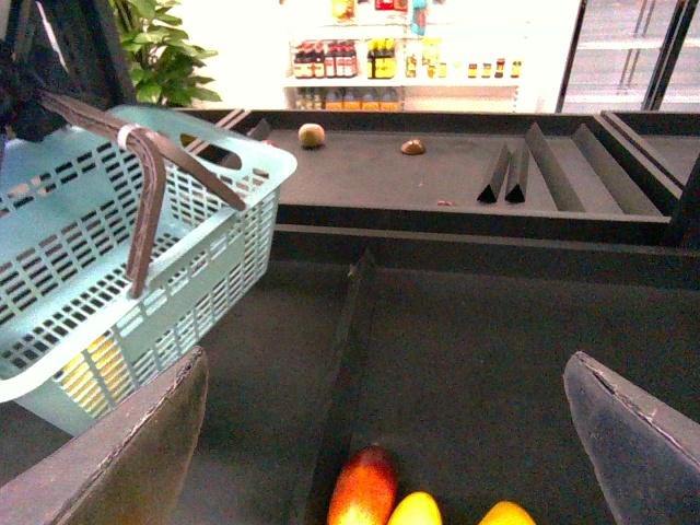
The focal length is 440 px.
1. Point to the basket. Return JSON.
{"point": [208, 252]}
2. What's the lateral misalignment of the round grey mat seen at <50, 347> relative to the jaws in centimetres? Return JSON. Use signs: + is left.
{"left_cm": null}
